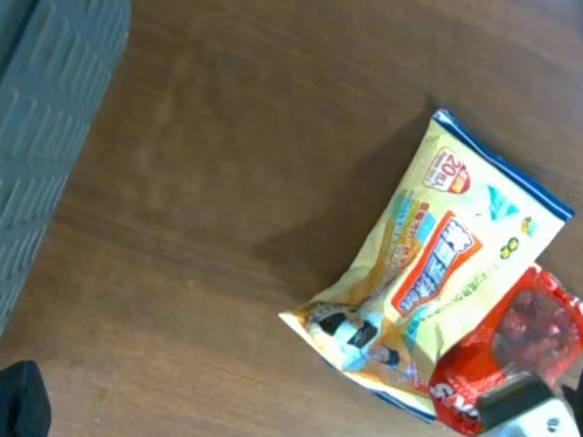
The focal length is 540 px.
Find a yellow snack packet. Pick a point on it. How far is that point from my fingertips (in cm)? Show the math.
Where the fingertips would meet: at (312, 389), depth: about 9.5 cm
Yellow snack packet: at (471, 220), depth: about 41.6 cm
Forward = object depth - fingertip depth = 41.6 - 9.5 = 32.1 cm
Right of the fingertips: about 12.0 cm
Down from the fingertips: about -1.7 cm
Straight-line distance = sqrt(forward^2 + right^2 + down^2) = sqrt(32.1^2 + 12.0^2 + (-1.7)^2) = 34.3 cm
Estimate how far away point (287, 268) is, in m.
0.43
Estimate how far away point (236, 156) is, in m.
0.42
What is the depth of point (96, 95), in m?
0.36
